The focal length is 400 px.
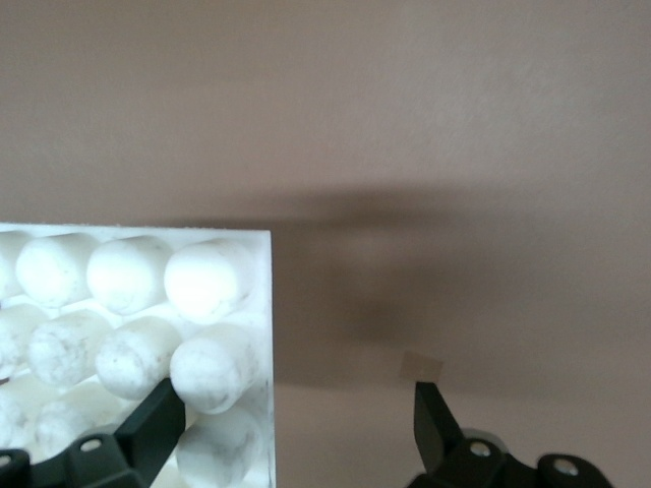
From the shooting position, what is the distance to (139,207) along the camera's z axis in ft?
1.045

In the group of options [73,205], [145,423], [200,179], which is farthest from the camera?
[73,205]

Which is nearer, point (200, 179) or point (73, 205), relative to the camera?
point (200, 179)

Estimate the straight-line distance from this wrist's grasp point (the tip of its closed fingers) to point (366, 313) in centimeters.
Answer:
13.7

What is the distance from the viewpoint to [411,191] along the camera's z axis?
0.270m

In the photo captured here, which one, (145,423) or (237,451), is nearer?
(145,423)

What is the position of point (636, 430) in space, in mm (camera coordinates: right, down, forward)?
(213, 128, 270)

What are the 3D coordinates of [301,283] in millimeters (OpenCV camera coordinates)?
(-20, 29, 301)

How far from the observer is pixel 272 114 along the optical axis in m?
0.280

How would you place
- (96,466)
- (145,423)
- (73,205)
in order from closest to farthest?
1. (96,466)
2. (145,423)
3. (73,205)

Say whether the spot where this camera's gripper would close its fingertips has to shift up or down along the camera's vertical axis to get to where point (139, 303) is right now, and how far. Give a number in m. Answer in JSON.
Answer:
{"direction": "up", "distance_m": 0.038}

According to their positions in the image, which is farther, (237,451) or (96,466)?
(237,451)

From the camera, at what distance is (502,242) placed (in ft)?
0.865

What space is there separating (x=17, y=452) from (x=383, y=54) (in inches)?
10.37

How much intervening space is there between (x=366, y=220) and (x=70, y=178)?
251 millimetres

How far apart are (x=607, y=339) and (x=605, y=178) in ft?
0.352

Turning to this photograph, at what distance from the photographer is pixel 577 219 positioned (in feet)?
0.823

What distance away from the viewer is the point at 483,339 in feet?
0.918

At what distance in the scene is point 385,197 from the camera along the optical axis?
27.4cm

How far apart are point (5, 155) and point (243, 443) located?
34.7 centimetres

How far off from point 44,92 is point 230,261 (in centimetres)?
29.3

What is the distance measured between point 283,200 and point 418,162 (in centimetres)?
10.0

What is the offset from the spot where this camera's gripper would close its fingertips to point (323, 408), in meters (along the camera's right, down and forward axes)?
(0.007, 0.073, 0.156)

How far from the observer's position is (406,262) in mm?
281

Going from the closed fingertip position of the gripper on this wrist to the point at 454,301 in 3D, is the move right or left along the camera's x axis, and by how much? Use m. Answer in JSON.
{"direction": "right", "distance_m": 0.100}

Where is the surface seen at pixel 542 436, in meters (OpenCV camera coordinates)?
(0.157, 0.140, 0.285)

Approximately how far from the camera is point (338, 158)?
276mm
